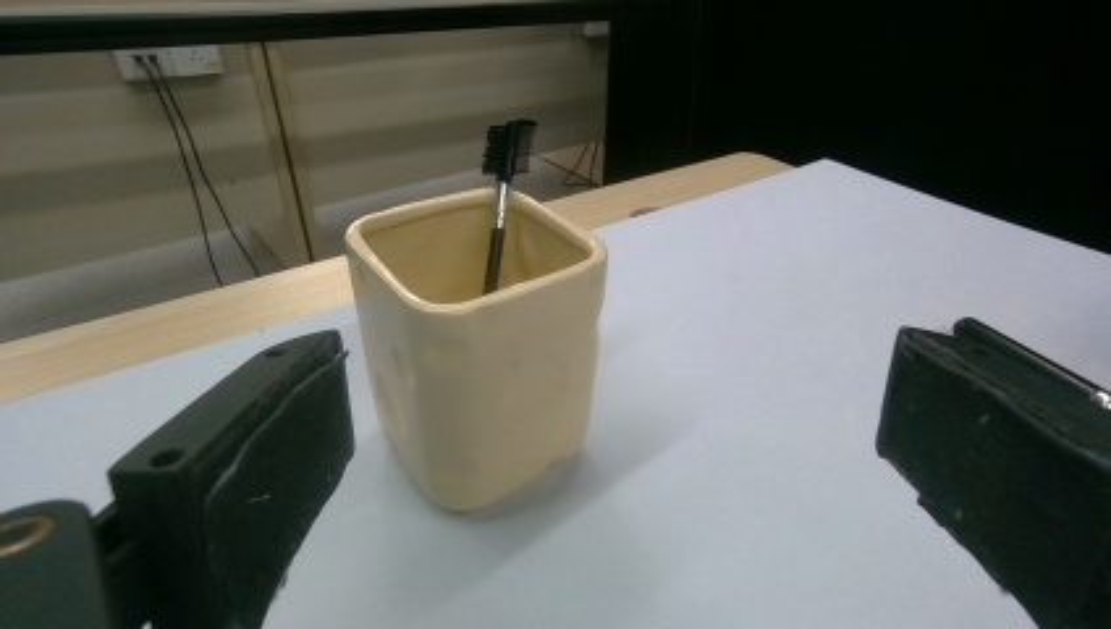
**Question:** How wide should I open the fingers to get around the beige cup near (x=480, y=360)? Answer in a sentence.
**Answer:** Side to side, the width of the beige cup near (x=480, y=360) is about 4 in.

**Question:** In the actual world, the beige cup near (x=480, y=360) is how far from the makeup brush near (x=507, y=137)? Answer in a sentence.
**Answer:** The estimated distance from the makeup brush near (x=507, y=137) to the beige cup near (x=480, y=360) is 4 in.

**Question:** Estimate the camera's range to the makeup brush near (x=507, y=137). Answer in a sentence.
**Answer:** The makeup brush near (x=507, y=137) lies at roughly 10 in from the camera.

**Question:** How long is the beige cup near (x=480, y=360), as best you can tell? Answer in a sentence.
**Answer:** Along its longest axis, the beige cup near (x=480, y=360) measures 5 in.

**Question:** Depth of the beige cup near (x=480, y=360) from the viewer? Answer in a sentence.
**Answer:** The distance from the camera to the beige cup near (x=480, y=360) comes out to 8 in.

